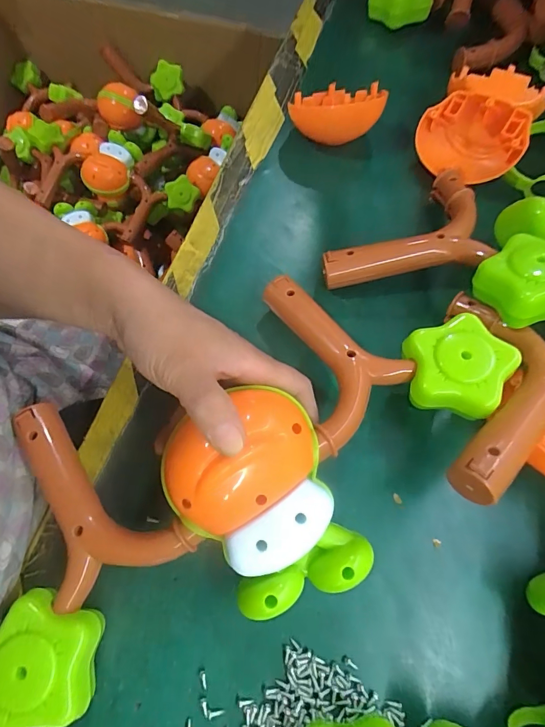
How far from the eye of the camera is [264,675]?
24.0 cm

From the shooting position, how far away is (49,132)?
815 millimetres

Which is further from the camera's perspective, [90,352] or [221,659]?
[90,352]

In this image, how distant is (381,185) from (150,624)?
0.405 meters

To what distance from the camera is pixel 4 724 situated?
196mm

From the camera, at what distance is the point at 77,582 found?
227 mm

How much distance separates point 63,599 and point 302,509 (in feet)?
0.489

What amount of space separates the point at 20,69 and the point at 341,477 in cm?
108.8

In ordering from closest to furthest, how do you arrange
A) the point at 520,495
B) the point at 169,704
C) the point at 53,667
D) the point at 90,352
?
the point at 53,667
the point at 169,704
the point at 520,495
the point at 90,352

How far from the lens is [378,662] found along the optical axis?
0.248 meters

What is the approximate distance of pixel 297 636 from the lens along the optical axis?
24.9cm

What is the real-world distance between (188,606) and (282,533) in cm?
9.3

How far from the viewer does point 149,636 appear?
24.5cm

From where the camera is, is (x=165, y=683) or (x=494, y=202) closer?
(x=165, y=683)

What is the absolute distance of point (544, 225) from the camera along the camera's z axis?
308mm

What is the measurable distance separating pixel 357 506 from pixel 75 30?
1.120 metres

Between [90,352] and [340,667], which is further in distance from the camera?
[90,352]

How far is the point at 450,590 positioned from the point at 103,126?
0.999 metres

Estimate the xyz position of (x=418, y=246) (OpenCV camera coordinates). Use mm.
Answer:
(112, -91, 316)

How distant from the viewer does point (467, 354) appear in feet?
0.840

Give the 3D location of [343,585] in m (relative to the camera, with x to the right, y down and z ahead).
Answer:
(0.038, 0.121, 0.218)

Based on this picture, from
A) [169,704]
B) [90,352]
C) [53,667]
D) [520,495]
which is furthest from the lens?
[90,352]

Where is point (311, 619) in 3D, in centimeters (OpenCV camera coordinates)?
(2.5, 16.4, 25.4)
